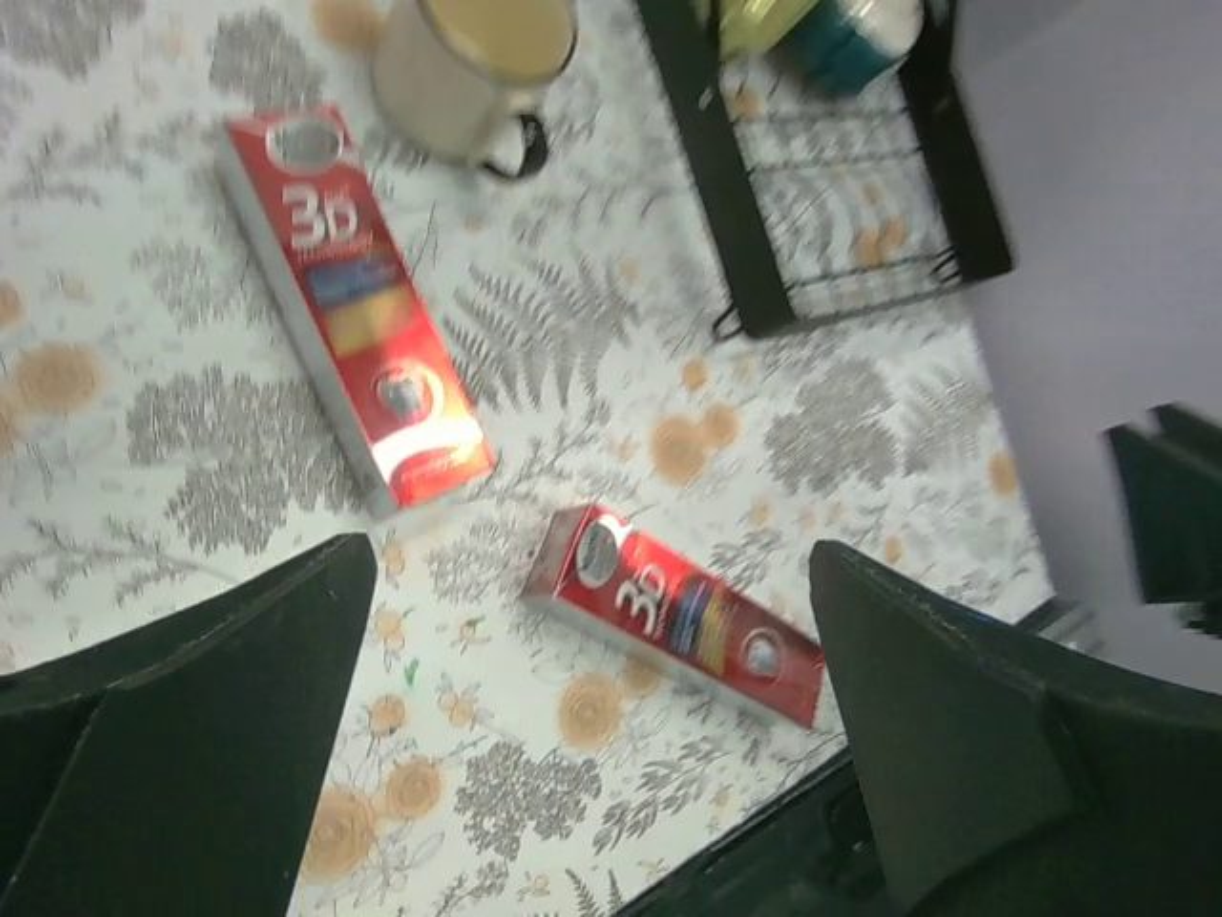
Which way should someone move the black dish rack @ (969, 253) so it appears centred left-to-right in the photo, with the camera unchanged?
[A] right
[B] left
[B] left
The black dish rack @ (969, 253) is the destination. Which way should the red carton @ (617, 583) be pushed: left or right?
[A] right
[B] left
[A] right
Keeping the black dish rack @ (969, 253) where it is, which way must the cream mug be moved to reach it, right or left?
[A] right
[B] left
[A] right
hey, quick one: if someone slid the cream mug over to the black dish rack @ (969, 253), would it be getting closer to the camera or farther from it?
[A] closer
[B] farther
[B] farther
